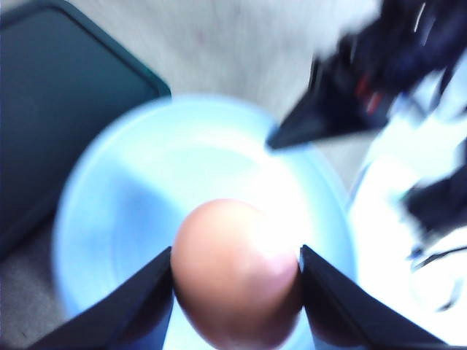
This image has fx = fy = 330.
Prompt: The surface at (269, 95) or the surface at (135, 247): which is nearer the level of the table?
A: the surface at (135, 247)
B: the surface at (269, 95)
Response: B

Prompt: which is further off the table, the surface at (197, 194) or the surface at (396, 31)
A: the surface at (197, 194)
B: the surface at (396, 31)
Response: B

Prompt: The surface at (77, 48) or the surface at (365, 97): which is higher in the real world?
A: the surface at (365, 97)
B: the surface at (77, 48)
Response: A

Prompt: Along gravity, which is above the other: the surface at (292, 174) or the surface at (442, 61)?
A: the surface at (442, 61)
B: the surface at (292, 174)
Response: A

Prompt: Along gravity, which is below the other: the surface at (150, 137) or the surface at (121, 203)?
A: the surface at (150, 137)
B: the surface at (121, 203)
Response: B

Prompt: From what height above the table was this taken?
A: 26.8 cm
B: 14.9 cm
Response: A

